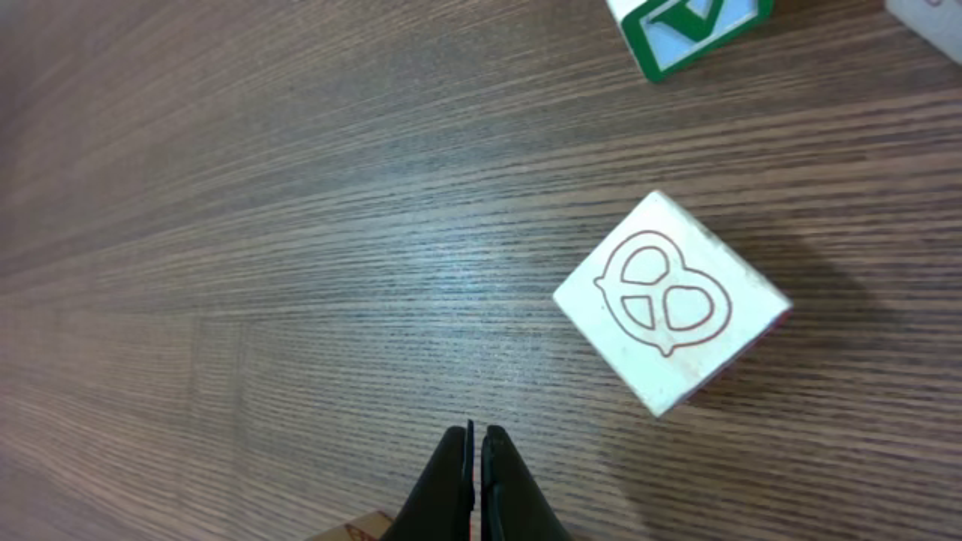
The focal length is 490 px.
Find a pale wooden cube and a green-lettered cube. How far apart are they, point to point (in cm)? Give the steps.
Pale wooden cube: pixel (666, 299), depth ≈ 8.7 cm
Green-lettered cube: pixel (672, 29), depth ≈ 10.7 cm
Difference in the image plane ≈ 5.9 cm
Depth difference = 10.7 − 8.7 = 2.0 cm
Total distance = √(difference in the image plane² + depth difference²) = √(5.9² + 2.0²) = 6.2 cm
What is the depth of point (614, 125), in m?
0.129
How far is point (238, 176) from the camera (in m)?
0.221
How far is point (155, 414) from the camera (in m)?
0.233
